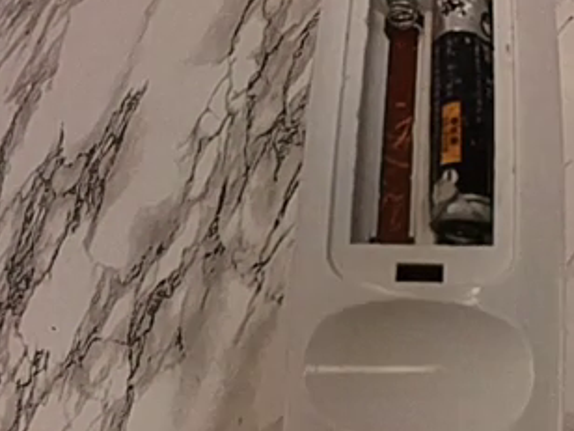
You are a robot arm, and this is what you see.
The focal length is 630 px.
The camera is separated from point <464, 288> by 8.6cm.
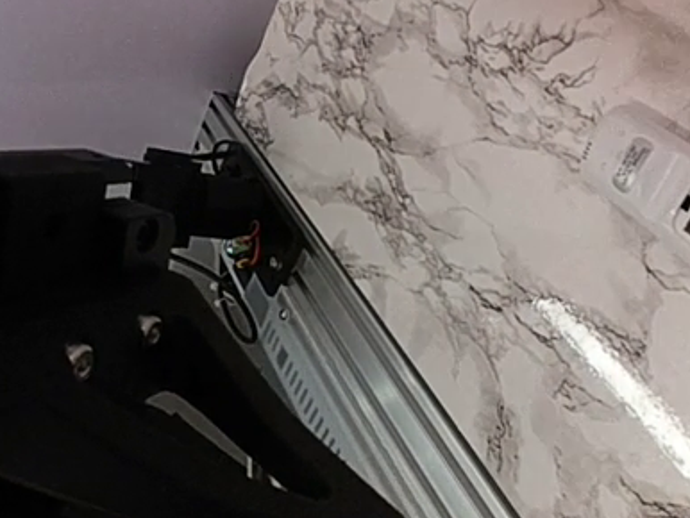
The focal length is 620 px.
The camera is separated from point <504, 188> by 35.9cm.
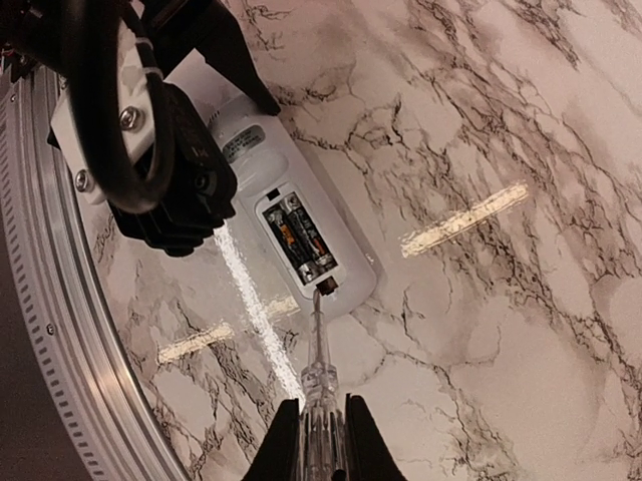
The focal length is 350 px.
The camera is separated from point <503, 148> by 17.9cm.
